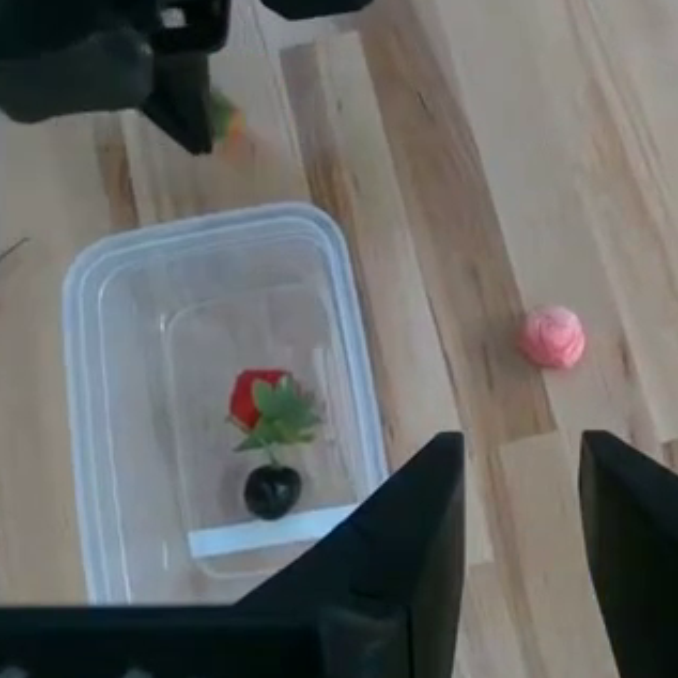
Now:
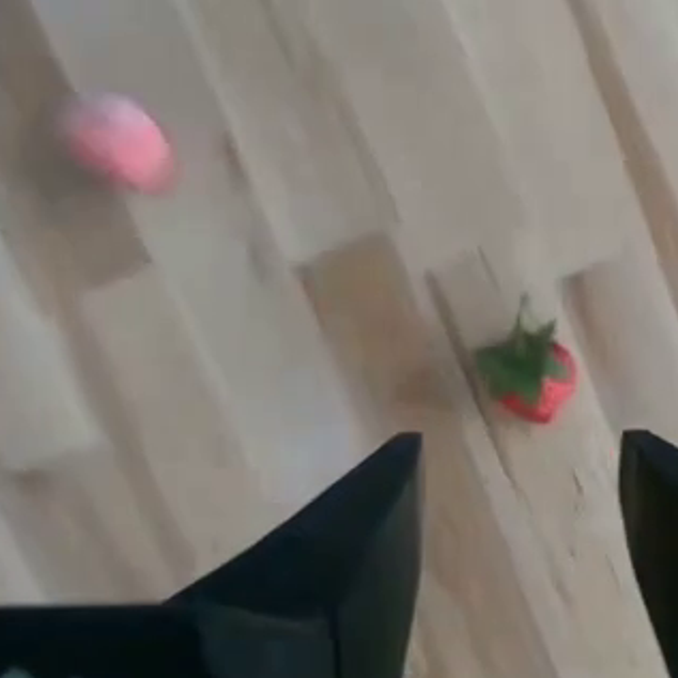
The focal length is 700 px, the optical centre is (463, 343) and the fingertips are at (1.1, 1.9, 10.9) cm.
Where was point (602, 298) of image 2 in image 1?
out of view
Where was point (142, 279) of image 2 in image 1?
[546, 438]
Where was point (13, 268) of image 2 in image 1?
[458, 419]
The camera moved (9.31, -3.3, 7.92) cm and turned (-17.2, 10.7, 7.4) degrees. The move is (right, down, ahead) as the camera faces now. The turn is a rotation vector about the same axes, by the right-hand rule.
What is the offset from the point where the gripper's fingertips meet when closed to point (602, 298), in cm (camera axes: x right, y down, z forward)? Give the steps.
In image 1: out of view, so can't triangulate
Depth ≈ 28.1 cm
Right of the camera = (x - centre x) × depth / focal length = (602 - 463) × 28.1 / 700 = 5.6 cm
Down from the camera = (y - centre y) × depth / focal length = (298 - 343) × 28.1 / 700 = -1.8 cm
From the fingertips = (right, down, depth) - fingertips = (5.6, -1.8, 28.1) - (1.1, 1.9, 10.9) = (4.5, -3.7, 17.2) cm
Between the fingers? no
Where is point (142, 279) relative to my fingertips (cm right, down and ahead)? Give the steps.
In image 1: (546, 438)
Lens distortion: small
Corrected for the turn = (546, 438) rotated by (17.2, -10.7, -7.4) degrees = (412, 223)
Disparity in x = 412 - 142 = 270 px
Pixels from centre = 412 - 463 = -51 px
Depth = (focal length × move right - pixels from centre × move ahead) / disparity = (700 × 9.31 - (-51) × 7.92) / 270 = (6517 - (-403.92)) / 270 = 6920.92 / 270 = 25.6 cm
Right of the camera ≈ -11.9 cm
Down from the camera ≈ -2.4 cm
From the fingertips = (right, down, depth) - fingertips = (-11.9, -2.4, 25.6) - (1.1, 1.9, 10.9) = (-13.0, -4.3, 14.7) cm
Between the fingers? no
